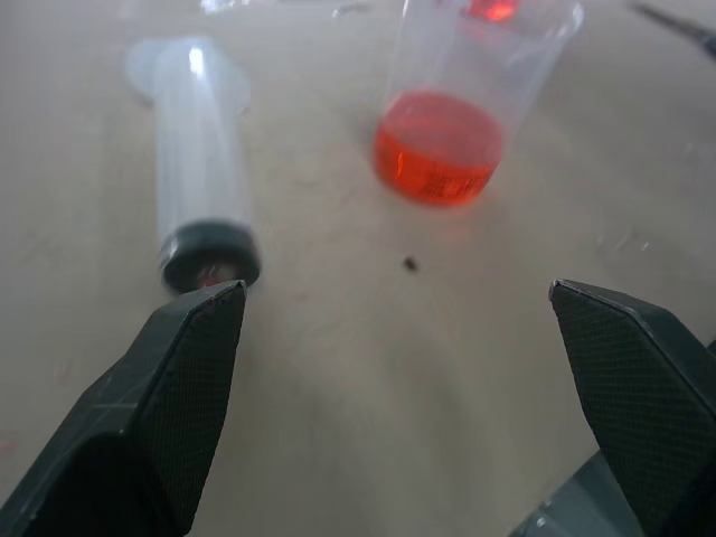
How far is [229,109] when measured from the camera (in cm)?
19.7

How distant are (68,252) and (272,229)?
0.066 m

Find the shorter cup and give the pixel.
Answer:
(470,77)

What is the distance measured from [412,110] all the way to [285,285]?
8.6 cm

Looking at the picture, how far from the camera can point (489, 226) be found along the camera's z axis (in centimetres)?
19.6

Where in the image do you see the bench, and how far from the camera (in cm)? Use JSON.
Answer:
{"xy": [337, 369], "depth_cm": 13.6}

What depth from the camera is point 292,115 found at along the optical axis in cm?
20.9

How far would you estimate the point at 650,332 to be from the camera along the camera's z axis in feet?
0.228

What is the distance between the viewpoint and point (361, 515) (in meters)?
0.112

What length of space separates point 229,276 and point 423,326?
6.8cm

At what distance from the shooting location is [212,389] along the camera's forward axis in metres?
0.078

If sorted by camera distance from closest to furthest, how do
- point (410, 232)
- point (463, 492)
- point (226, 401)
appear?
point (226, 401) → point (463, 492) → point (410, 232)

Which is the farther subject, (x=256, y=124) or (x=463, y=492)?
(x=256, y=124)

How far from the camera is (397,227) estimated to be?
182mm

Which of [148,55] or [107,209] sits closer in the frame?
[107,209]

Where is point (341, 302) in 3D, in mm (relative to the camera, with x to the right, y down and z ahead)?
(-7, 10, 152)

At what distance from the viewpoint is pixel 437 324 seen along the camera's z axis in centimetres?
15.6

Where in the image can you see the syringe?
(201, 178)

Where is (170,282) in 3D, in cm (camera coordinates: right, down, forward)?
(-6.0, 0.3, 13.7)

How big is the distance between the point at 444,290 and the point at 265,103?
124mm
